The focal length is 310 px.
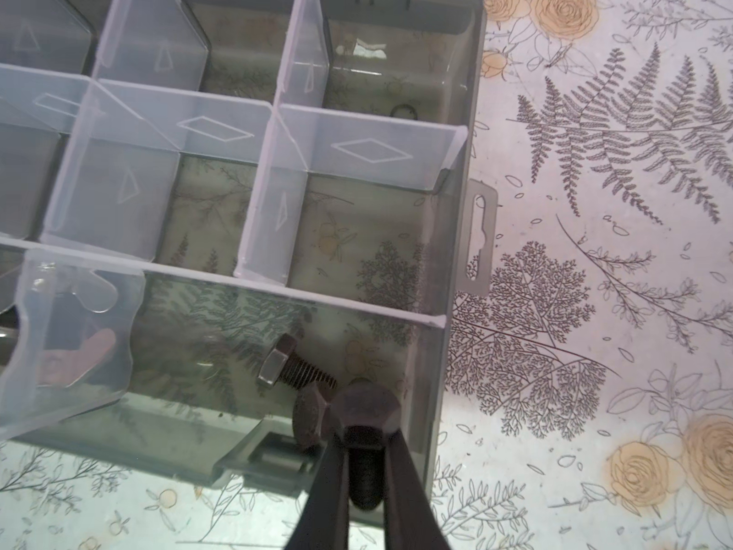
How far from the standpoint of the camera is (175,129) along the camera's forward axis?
146 mm

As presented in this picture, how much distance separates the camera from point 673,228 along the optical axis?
16.1cm

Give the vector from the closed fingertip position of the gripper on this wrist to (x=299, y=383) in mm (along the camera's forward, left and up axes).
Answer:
(44, 29, 3)

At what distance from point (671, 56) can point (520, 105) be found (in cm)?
9.2

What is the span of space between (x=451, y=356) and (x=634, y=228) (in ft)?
0.379

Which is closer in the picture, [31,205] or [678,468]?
[678,468]

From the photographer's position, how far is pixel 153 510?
15.3 centimetres

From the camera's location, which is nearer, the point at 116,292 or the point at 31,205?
the point at 116,292

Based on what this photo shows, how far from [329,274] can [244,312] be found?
0.157ft

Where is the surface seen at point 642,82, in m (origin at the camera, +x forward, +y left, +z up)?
(0.172, -0.157, 0.102)

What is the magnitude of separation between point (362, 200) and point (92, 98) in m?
0.117

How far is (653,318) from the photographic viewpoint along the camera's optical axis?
15.6cm

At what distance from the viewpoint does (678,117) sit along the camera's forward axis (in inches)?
6.65

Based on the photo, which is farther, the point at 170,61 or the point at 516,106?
the point at 516,106

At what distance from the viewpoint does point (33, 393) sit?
4.39 inches

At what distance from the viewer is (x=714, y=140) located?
0.166 m

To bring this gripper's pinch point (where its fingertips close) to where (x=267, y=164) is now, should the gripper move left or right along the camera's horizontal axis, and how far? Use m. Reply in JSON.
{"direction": "left", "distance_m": 0.035}

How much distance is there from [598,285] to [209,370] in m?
0.203

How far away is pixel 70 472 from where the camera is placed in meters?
0.157

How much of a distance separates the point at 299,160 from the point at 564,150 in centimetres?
14.3

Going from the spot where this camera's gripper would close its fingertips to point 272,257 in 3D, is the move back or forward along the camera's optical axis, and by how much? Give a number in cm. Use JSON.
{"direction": "forward", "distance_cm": 3.6}

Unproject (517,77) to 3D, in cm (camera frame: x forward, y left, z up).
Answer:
(17.5, -8.8, 10.7)

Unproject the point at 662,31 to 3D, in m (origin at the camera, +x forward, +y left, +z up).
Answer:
(0.176, -0.173, 0.133)

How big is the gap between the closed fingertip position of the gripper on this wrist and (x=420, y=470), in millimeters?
26

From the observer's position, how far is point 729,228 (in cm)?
16.0
